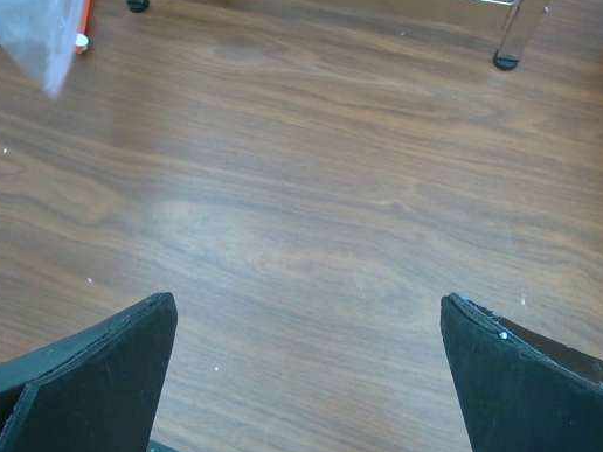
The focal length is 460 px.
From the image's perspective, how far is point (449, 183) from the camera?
0.411 m

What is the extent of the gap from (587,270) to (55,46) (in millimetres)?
555

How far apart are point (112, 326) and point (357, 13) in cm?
45.1

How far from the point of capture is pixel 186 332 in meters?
0.391

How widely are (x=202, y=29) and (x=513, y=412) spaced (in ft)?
1.605

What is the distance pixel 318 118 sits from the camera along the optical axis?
0.444 m

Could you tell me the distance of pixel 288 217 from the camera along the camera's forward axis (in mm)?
415

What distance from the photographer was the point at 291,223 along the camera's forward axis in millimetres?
413

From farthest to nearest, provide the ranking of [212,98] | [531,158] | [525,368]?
1. [212,98]
2. [531,158]
3. [525,368]

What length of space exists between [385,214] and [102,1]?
39.1 cm

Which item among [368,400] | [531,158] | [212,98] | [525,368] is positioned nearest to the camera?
[525,368]

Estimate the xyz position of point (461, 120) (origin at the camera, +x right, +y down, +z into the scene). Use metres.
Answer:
(0.149, -0.098, 0.429)

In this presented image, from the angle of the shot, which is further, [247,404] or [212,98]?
[212,98]

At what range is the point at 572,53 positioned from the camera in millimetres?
440

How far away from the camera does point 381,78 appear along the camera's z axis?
0.451 metres

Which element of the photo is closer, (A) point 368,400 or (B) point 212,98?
(A) point 368,400

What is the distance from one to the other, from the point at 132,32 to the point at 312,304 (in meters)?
0.350

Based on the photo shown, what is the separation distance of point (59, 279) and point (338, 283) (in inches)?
9.99

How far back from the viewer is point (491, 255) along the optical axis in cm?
38.6

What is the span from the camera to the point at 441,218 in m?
0.401

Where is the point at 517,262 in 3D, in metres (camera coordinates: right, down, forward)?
(0.182, 0.031, 0.382)

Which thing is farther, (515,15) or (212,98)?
(212,98)

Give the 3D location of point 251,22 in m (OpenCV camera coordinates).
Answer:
(-0.052, -0.211, 0.487)
